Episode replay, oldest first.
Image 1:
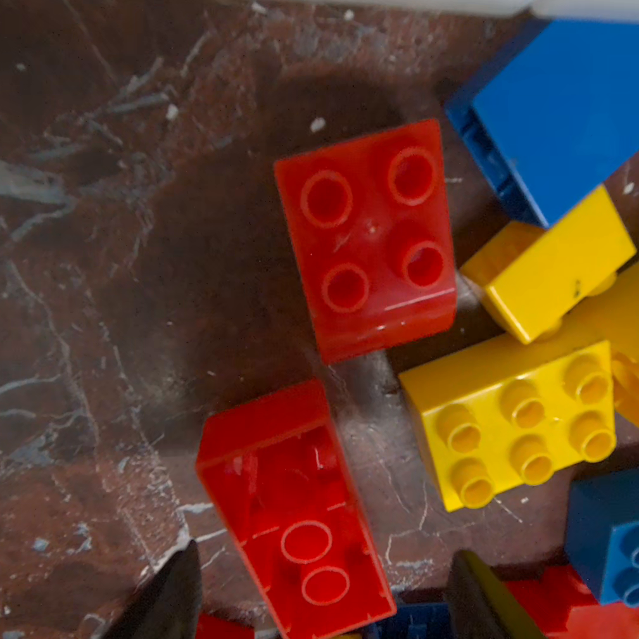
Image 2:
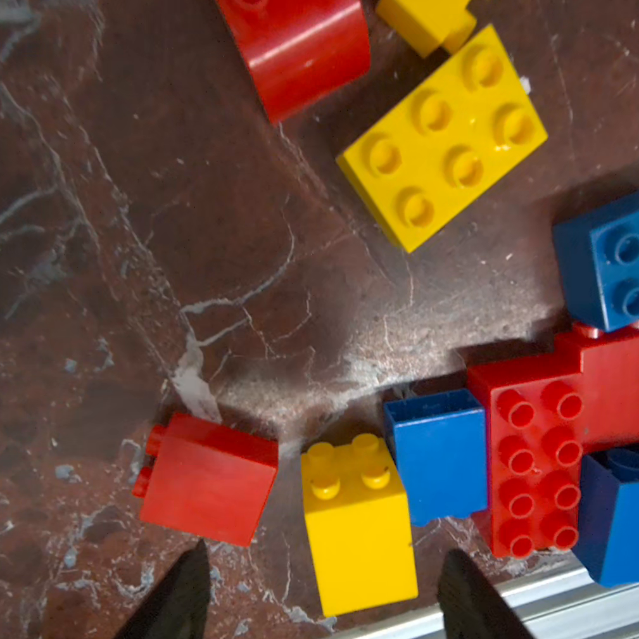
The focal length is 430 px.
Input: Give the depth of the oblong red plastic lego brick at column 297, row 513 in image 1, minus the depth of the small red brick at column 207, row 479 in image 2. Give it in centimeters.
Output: -3.5 cm
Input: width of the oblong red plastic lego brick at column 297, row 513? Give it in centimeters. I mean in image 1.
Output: about 3.1 cm
